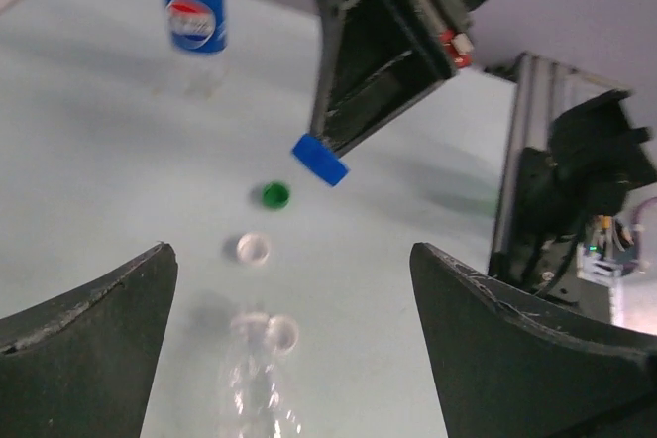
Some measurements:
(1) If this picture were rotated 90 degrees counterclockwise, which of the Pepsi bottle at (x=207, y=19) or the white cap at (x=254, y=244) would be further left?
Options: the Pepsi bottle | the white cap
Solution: the Pepsi bottle
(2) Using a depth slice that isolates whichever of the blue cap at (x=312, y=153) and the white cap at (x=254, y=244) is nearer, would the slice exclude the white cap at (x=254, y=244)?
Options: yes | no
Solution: yes
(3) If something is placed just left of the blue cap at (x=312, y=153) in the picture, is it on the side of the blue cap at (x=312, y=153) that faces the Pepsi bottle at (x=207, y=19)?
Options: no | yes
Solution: yes
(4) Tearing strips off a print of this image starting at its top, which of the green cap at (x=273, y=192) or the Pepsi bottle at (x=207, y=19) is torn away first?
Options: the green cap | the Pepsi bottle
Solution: the Pepsi bottle
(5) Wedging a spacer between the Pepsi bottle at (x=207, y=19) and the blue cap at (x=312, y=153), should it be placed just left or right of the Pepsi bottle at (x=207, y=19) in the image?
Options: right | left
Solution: right
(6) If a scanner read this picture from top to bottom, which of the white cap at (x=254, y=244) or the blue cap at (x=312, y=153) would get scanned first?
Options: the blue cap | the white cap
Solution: the blue cap
